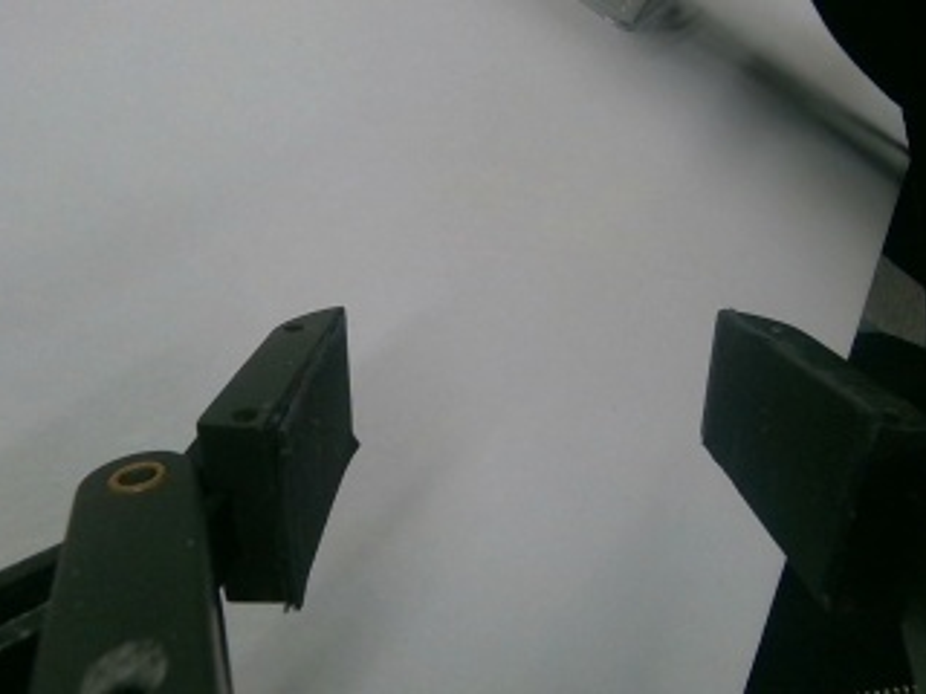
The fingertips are 7 cm off the work surface.
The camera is 16 cm above the work surface.
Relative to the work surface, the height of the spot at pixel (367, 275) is 0 cm.
